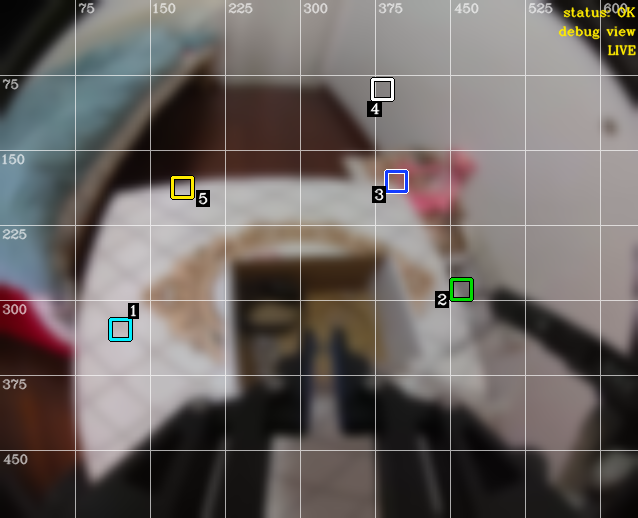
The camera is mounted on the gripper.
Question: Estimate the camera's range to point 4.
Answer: approx. 107.9 cm

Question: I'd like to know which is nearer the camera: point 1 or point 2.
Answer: point 1

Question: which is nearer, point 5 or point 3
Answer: point 5

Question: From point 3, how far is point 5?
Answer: approx. 75.2 cm

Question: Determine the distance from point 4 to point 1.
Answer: approx. 152.3 cm

